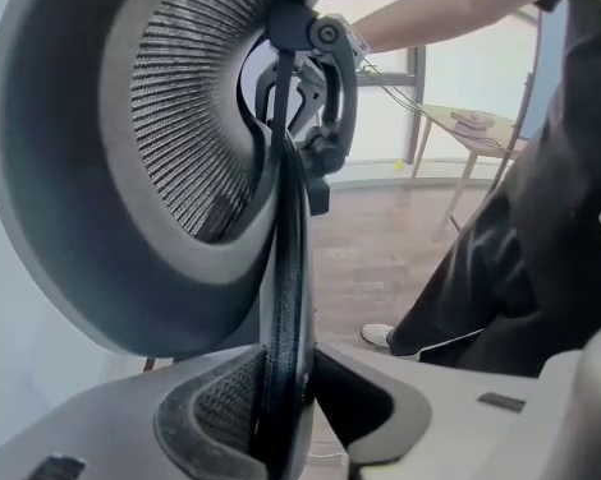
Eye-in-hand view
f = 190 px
How far is the point at 370,319 from me, looking through this camera in metres? Round it. Return JSON.
Answer:
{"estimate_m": 1.0}
Tell me how far into the scene the point at 460,165 sits, measured from the camera. [metres] Round it. Return JSON.
Answer:
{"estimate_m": 1.7}
If I'm looking through this camera, how far away is the point at 443,153 in metres? Round it. Return JSON.
Answer:
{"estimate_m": 1.7}
Could you figure out which of the point at 319,87 and the point at 374,176 is farther away? Return JSON.
Answer:
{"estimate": "point at 374,176"}
Tell me the distance from the viewpoint to the point at 379,211. [metres] Round it. Return JSON.
Answer:
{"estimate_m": 1.6}
Depth of the point at 408,236 from the viewer in metres? Round it. Return JSON.
Answer:
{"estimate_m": 1.3}
Using depth, how far is the point at 370,319 from the point at 379,211 in metres? Round it. Return JSON.
Answer:
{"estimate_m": 0.9}
